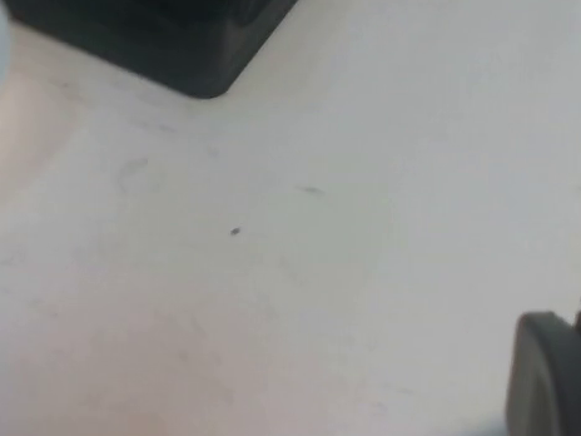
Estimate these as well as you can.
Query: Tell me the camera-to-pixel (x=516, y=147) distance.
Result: 16.0 in
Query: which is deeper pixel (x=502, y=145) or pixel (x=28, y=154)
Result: pixel (x=502, y=145)
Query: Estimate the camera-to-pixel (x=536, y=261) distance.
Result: 13.9 in
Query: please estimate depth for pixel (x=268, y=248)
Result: 13.0 in
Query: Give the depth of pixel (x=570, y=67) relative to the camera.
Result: 18.4 in
